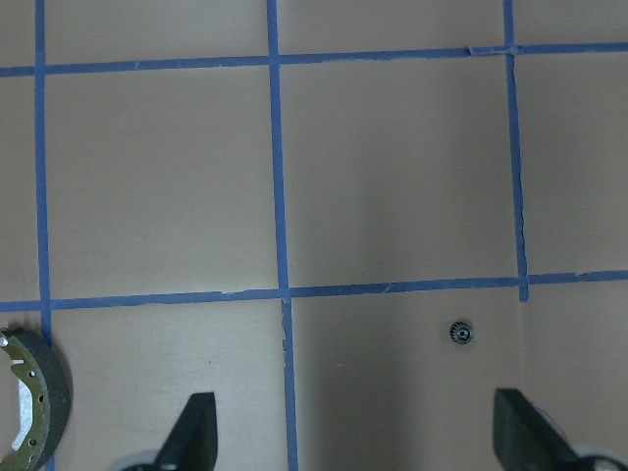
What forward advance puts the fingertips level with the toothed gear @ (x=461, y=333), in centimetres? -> 29 cm
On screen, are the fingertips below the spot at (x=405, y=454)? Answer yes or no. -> No
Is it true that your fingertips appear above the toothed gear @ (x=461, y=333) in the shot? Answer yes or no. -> No
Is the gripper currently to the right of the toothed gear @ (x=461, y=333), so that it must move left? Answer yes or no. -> No
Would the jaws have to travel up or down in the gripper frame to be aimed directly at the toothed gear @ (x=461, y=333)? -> Down
